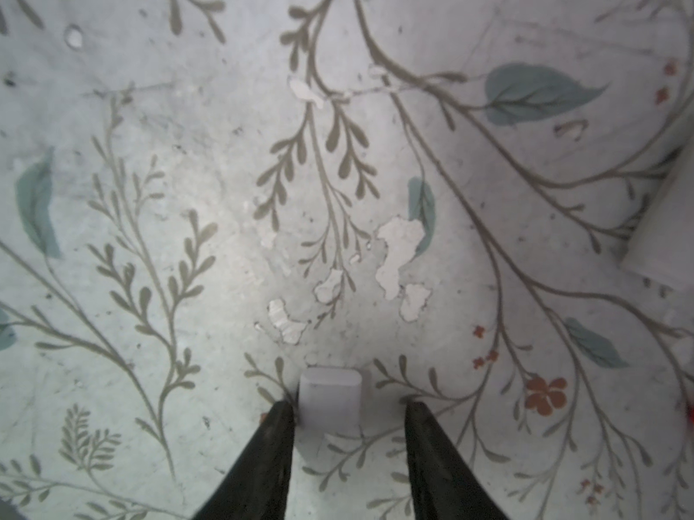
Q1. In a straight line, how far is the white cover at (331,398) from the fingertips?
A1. That's about 1.1 cm.

